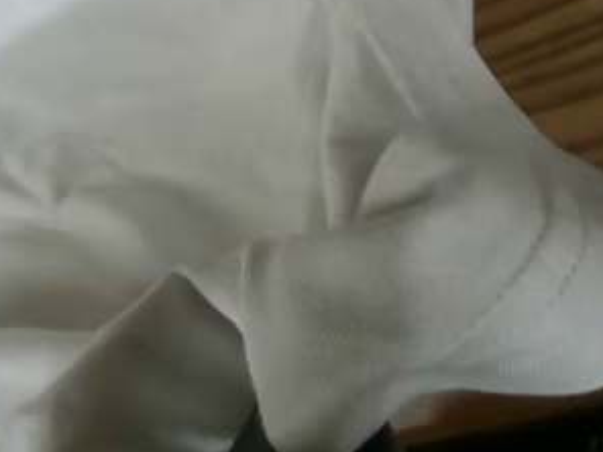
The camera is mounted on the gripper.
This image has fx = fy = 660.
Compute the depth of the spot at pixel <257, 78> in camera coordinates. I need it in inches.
I'd estimate 9.1 in.
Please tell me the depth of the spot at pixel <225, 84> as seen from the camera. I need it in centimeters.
It's 23.9 cm away.
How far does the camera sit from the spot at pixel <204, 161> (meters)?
0.248 m, roughly.
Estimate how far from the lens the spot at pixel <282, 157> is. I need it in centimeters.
It's about 23.5 cm away.
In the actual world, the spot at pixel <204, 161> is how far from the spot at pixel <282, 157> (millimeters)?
Just about 32 mm.
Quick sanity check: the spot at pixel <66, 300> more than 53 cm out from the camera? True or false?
False
